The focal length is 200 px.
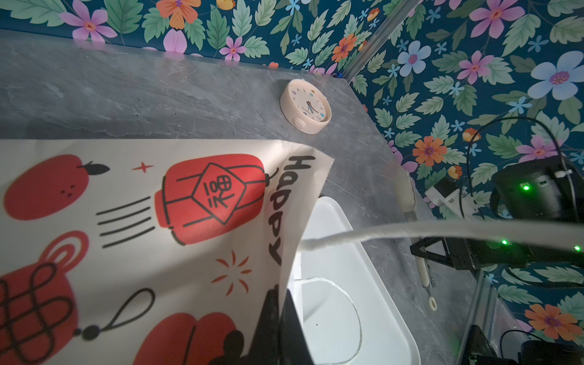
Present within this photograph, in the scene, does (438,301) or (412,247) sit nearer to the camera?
(412,247)

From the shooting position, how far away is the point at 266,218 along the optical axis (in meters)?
0.140

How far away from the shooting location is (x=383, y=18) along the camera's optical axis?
0.609 m

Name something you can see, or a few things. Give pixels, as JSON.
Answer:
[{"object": "paper bag", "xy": [158, 221]}]

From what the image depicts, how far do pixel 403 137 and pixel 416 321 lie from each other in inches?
20.46

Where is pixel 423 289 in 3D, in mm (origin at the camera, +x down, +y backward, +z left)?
(212, -442, -313)

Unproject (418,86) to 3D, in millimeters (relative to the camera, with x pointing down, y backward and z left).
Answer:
(-284, -622, -426)

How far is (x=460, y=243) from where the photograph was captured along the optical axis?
0.312 meters

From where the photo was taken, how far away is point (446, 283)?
0.494m

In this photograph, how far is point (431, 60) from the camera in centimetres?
58.7

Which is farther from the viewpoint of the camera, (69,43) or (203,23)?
(203,23)

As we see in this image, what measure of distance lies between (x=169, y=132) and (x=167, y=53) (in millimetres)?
183

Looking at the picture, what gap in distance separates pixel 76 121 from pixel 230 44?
0.325 m

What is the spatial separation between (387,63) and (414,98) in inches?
5.59

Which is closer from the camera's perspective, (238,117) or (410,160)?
(238,117)

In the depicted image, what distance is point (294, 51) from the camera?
55.3 centimetres

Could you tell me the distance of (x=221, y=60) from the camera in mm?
451

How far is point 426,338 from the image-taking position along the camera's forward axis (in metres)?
0.384
